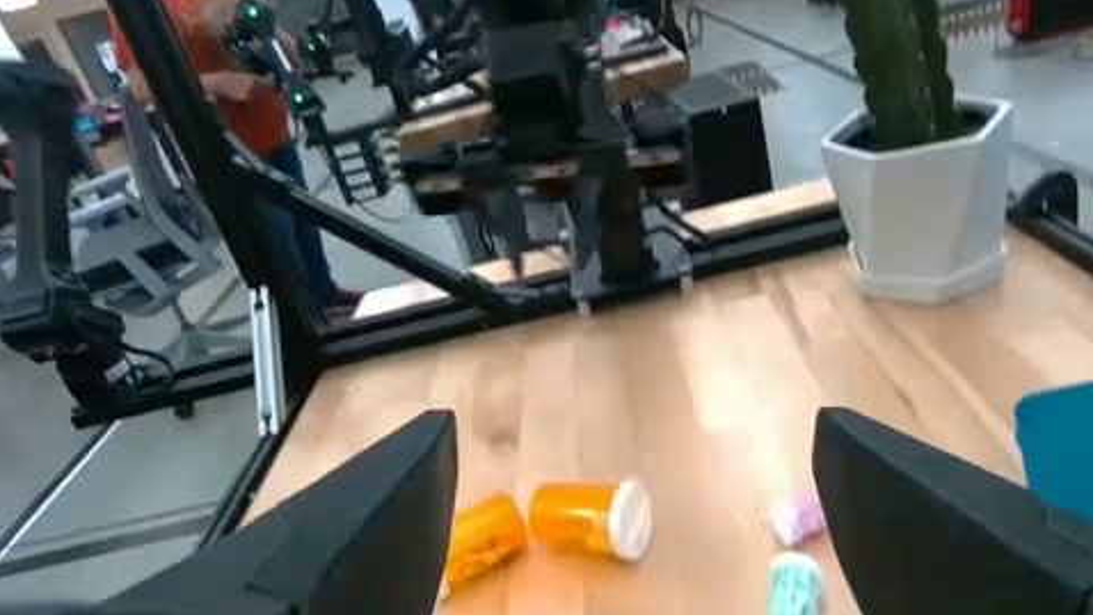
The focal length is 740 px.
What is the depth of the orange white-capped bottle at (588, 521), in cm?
47.7
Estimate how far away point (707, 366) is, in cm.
62.6
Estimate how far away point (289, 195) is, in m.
0.732
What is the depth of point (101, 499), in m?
2.296
